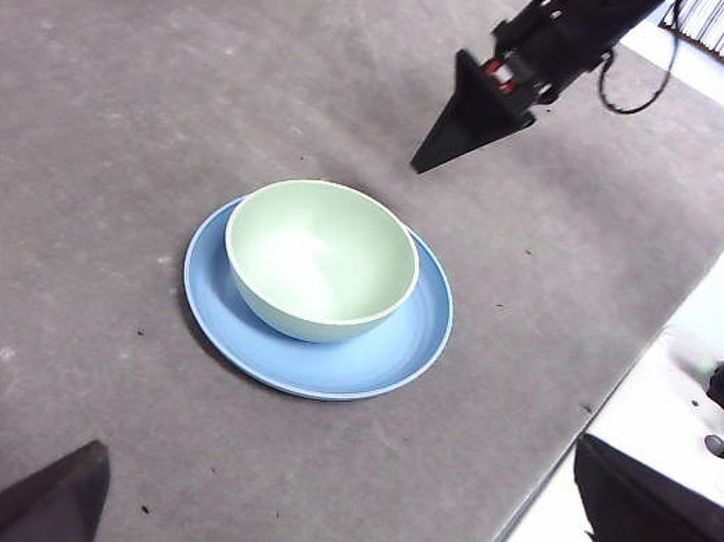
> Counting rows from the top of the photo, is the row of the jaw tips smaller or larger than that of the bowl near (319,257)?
The row number is larger for the jaw tips.
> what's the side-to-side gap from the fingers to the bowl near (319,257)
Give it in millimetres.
21 millimeters to the left, more or less.
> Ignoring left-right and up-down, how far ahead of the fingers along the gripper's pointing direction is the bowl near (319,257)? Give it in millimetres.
Roughly 376 millimeters.
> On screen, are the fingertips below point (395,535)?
No.
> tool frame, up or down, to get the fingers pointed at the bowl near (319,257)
It's down.
